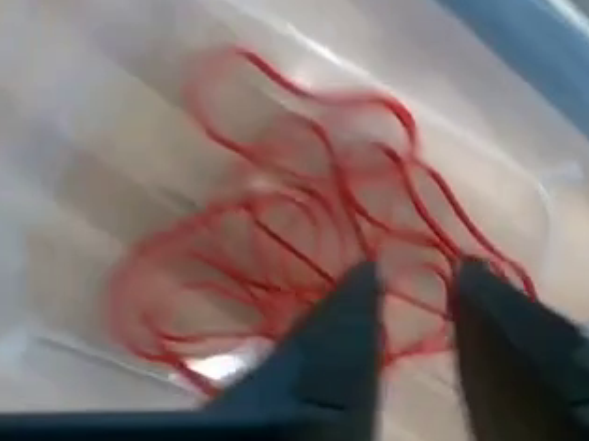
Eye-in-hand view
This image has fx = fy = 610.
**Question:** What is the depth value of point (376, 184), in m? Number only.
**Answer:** 0.212

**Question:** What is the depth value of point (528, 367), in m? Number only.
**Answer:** 0.065

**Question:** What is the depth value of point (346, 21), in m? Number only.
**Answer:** 0.212

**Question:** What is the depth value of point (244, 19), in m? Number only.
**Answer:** 0.203

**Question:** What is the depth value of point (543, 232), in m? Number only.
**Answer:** 0.233

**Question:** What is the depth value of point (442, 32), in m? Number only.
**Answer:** 0.223

